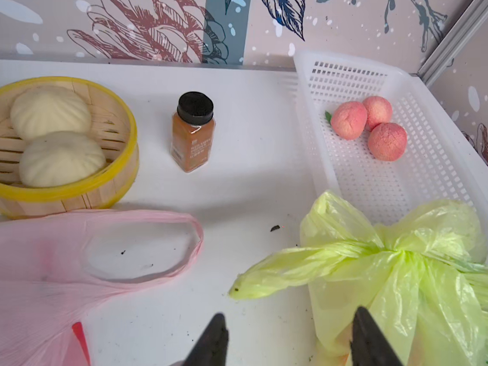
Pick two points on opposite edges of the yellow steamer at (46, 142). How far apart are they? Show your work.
Physical size ≈ 16.2 cm
Edge pixels: (38, 77), (55, 213)
Apparent size = √((55 - 38)² + (213 - 77)²) = 137 px
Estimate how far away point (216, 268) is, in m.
0.358
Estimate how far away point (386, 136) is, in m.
0.525
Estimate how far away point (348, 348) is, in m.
0.218
